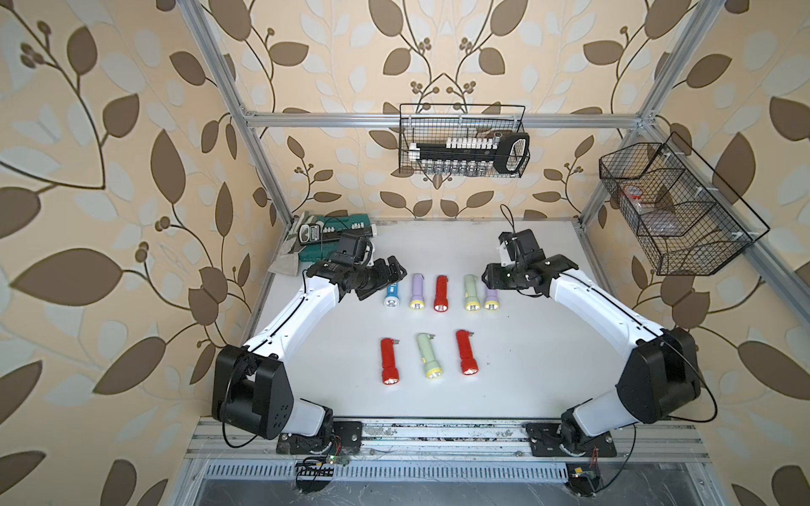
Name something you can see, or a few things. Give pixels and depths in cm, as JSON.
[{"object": "purple flashlight back row", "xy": [417, 303], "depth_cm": 96.9}, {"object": "red flashlight", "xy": [469, 365], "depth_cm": 85.0}, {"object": "red flashlight", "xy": [390, 375], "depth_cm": 83.4}, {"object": "red flashlight back row", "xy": [441, 304], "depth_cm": 96.3}, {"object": "red item in basket", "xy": [634, 192], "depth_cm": 81.6}, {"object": "green tool case", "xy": [312, 252], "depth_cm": 106.6}]
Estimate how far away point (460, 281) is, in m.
1.02
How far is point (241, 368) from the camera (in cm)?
46.6
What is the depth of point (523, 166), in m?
0.88
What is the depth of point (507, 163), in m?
0.88
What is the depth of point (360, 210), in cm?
124.0
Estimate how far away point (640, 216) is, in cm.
71.3
